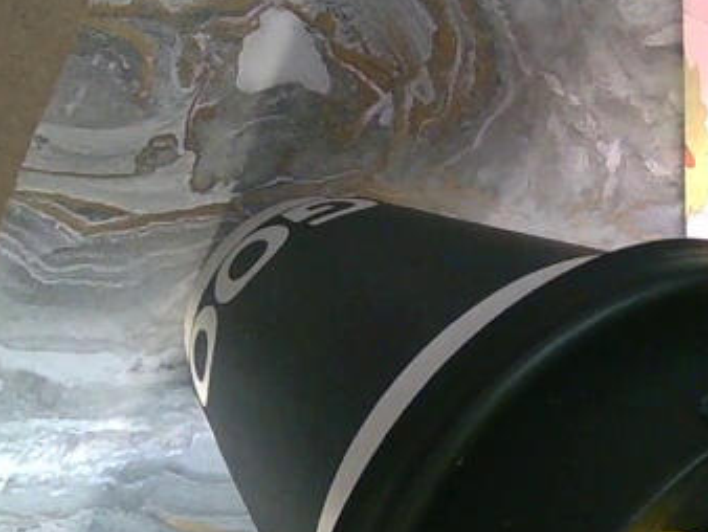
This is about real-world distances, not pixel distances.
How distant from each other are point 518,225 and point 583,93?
0.132 ft

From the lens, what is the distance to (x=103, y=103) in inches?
6.58

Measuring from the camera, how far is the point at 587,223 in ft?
0.769

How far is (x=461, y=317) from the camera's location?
99 mm

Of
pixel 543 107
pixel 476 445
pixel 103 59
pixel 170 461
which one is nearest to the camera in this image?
pixel 476 445

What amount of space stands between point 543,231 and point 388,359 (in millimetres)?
135

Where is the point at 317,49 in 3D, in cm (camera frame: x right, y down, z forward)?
(-0.8, -4.8, 18.4)

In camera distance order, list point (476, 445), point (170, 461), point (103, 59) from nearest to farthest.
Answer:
point (476, 445) → point (103, 59) → point (170, 461)

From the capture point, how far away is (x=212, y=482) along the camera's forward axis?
202 mm

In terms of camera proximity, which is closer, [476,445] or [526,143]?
[476,445]

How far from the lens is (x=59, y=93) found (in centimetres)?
16.3

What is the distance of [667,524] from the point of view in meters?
0.084

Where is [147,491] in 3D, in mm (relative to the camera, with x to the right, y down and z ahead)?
(-47, 52, 194)

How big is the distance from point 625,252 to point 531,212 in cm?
12.9

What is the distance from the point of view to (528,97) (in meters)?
0.213

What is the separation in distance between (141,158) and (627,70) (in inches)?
5.33

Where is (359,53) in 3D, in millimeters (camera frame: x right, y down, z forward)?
(1, -48, 188)

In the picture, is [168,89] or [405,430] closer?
[405,430]

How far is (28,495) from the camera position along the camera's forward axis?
0.597ft

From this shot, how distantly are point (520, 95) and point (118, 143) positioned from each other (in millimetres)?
101

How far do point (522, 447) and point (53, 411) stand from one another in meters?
0.122

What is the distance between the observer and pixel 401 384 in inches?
3.82
